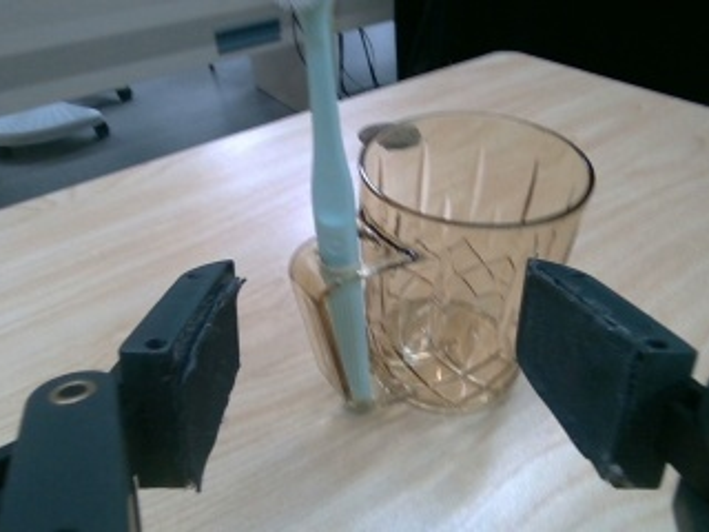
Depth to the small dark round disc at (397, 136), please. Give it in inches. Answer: 7.4 in
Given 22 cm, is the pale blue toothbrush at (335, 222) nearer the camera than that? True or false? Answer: true
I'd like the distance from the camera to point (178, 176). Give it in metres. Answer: 0.358 m
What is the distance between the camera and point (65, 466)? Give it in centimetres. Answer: 5.0 cm
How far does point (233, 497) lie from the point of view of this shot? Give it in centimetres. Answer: 17.9 cm
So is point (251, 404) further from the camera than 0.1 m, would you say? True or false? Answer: true
